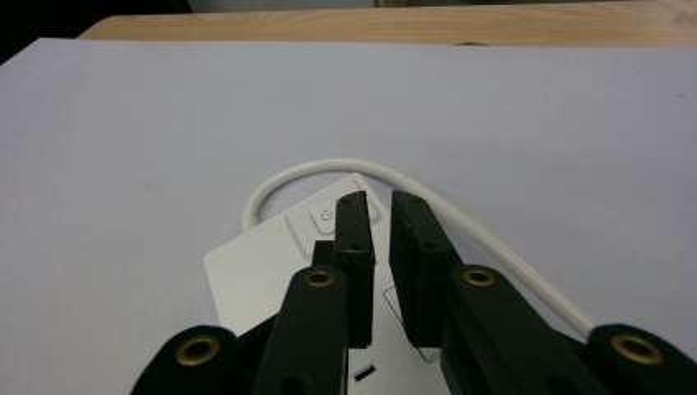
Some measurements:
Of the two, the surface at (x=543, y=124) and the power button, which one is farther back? surface at (x=543, y=124)
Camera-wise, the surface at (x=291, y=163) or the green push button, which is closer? Not in view.
